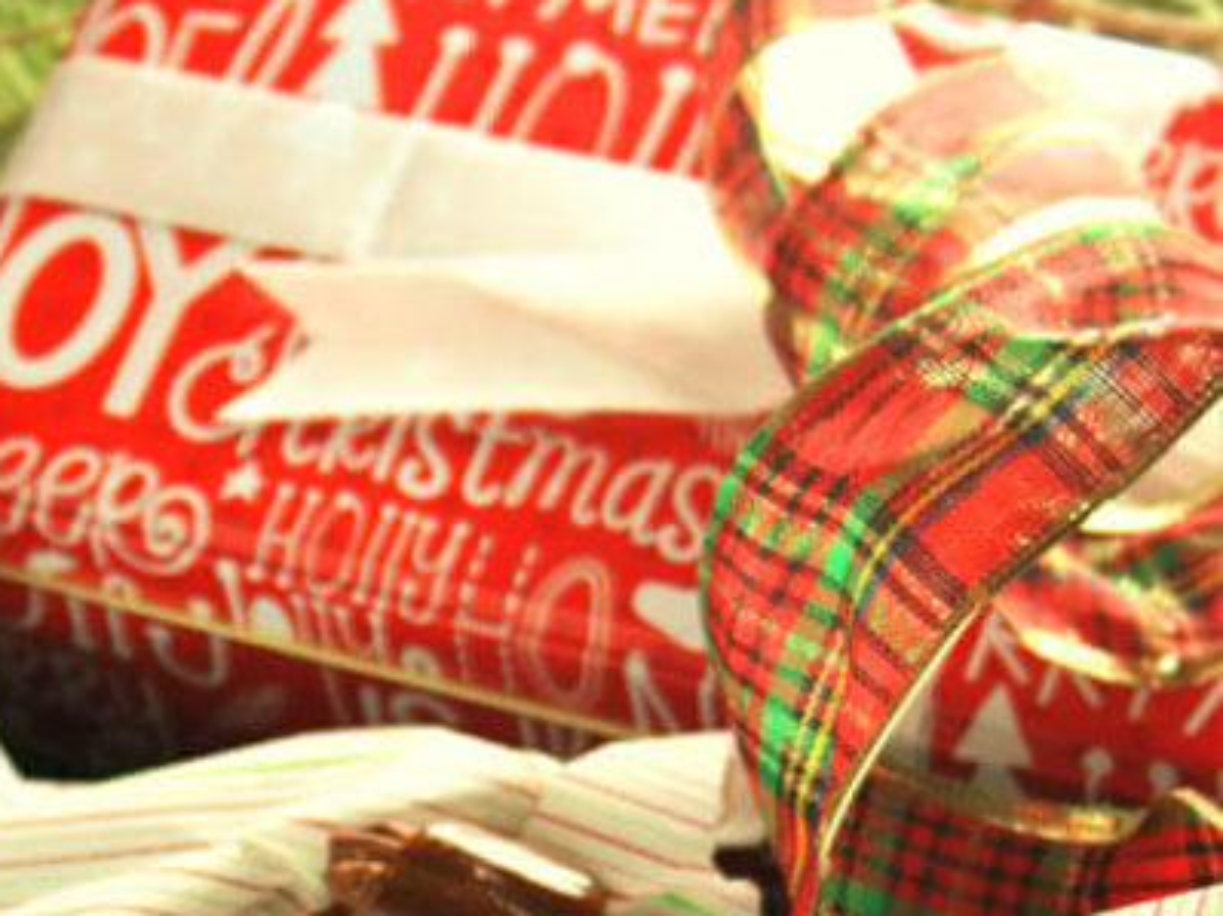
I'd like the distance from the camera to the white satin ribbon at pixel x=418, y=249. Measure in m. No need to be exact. Approx. 0.57 m.
